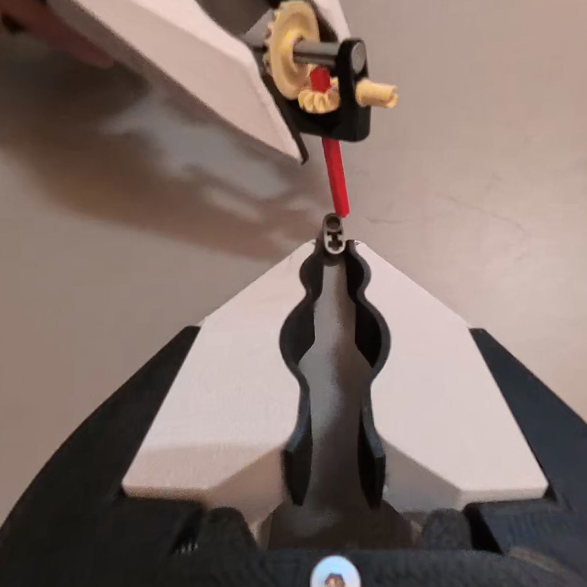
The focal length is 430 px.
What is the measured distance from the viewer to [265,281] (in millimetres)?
111

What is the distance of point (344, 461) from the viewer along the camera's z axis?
138 mm

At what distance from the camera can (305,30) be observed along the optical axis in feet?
0.331

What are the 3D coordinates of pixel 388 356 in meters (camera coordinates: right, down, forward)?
(0.020, 0.013, 0.086)

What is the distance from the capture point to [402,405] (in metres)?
0.075

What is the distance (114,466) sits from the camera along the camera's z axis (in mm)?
70

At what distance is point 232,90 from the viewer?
103mm

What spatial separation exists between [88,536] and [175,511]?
0.011m

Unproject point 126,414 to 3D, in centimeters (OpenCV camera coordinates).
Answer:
(-2.8, 2.1, 7.8)

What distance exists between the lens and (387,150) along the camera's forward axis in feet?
0.528

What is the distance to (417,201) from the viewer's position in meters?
0.154

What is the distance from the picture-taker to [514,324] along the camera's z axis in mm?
137

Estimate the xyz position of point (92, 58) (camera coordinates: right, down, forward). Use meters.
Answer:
(-0.058, -0.069, 0.132)
